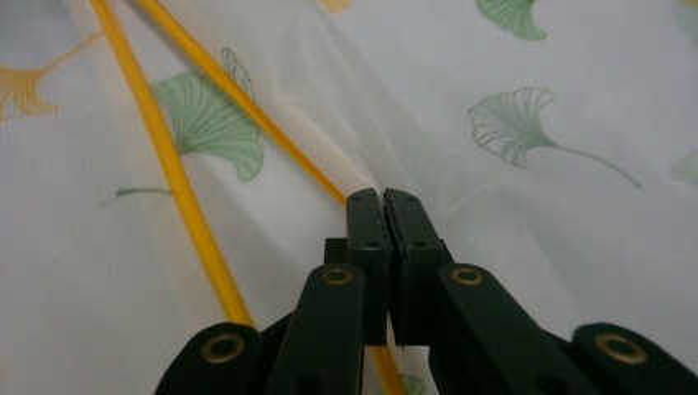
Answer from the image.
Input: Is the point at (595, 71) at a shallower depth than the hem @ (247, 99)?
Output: no
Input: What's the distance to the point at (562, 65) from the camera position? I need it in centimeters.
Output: 15.3 centimeters
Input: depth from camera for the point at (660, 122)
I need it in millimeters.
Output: 146 millimeters
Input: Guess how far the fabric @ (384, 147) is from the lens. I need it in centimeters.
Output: 11.1 centimeters
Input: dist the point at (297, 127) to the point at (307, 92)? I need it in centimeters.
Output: 1.3 centimeters
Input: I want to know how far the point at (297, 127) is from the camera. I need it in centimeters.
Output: 11.1 centimeters
